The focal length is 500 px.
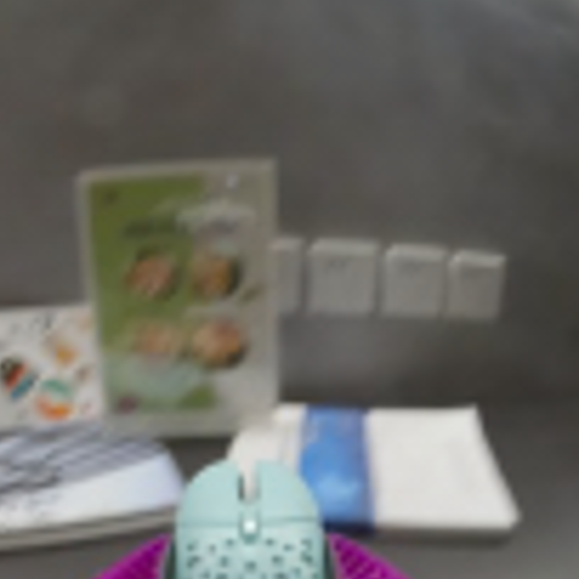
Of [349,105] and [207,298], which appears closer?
[207,298]

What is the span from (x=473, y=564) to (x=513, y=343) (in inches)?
16.59

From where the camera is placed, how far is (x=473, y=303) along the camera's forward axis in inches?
27.09

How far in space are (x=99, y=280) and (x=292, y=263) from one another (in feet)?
0.787

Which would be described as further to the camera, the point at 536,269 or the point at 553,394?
the point at 553,394

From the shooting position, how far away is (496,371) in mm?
722

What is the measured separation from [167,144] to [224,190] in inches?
4.72

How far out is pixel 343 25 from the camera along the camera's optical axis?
1.937 ft

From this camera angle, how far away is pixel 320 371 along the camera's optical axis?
668 millimetres

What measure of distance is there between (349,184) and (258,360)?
9.93 inches

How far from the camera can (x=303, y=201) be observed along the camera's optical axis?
2.045 ft

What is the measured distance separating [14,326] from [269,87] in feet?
1.436

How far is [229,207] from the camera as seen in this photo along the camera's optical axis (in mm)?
530

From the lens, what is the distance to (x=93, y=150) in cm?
56.5

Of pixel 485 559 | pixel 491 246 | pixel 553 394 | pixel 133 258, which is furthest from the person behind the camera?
pixel 553 394

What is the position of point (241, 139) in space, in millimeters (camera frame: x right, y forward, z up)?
(-56, 596, 188)

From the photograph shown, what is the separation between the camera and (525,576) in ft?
1.157

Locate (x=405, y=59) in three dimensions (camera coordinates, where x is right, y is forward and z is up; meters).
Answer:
(0.163, 0.612, 0.315)

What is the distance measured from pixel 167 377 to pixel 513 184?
1.810ft

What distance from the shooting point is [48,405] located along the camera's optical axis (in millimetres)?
562

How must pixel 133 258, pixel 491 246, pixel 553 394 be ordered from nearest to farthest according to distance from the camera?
pixel 133 258 → pixel 491 246 → pixel 553 394

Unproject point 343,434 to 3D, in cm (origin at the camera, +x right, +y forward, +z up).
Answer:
(6.6, 56.4, -16.8)

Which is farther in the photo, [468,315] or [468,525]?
[468,315]
